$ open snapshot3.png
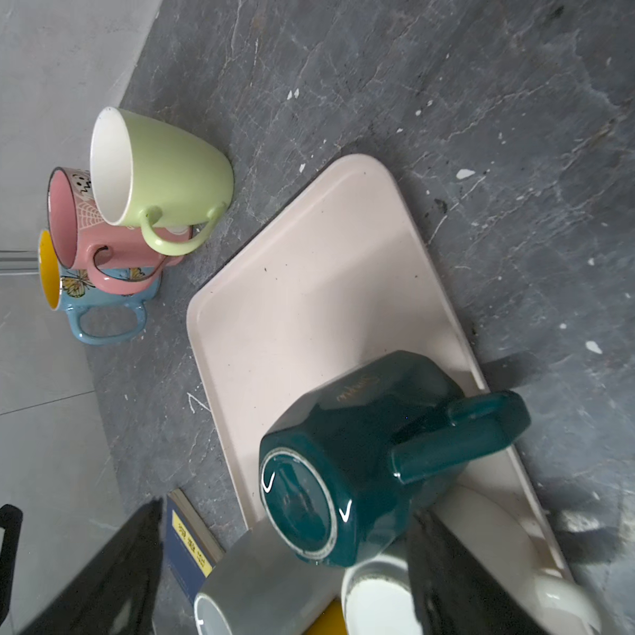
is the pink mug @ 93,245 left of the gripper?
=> Yes
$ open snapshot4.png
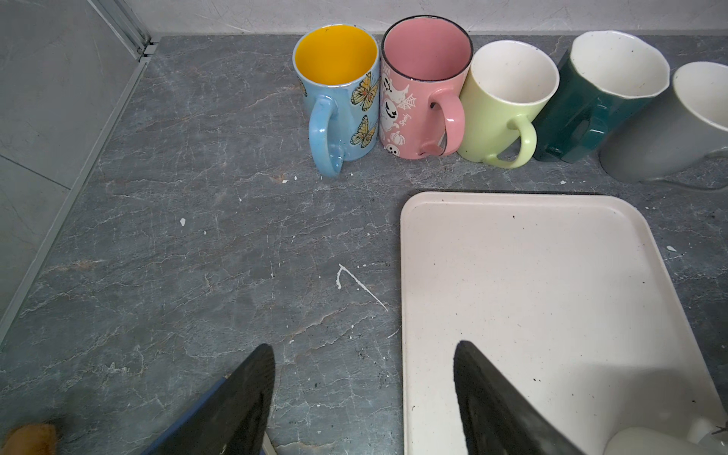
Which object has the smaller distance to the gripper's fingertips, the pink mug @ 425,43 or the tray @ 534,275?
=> The tray
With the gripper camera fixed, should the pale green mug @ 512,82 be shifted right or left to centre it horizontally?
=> Left
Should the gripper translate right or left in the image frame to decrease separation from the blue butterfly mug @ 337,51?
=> Left
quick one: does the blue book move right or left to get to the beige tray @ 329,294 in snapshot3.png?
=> Right
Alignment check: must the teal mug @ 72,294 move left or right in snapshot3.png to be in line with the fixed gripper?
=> Right
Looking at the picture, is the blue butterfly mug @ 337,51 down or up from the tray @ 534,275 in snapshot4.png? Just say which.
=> Up
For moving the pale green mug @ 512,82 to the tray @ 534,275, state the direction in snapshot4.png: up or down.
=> Down
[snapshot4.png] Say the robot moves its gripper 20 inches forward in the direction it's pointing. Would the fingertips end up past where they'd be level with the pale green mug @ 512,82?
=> Yes
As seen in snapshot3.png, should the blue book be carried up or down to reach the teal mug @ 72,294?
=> Up
